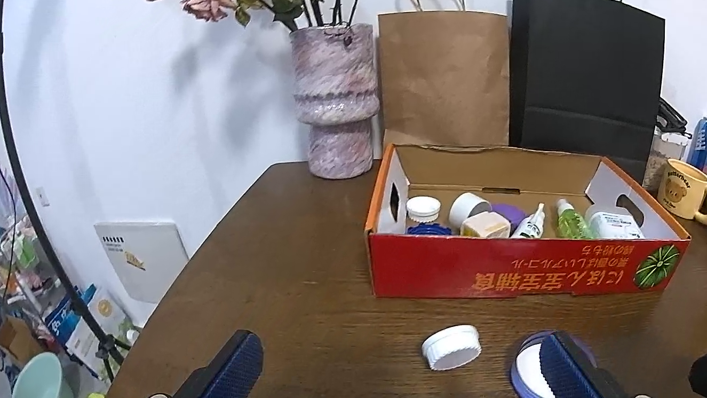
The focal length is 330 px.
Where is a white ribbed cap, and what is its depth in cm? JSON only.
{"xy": [452, 348], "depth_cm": 20.5}
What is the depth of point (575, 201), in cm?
44.4
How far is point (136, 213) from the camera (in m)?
0.691
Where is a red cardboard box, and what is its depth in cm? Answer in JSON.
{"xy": [525, 266], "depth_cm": 26.1}
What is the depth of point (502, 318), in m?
0.268
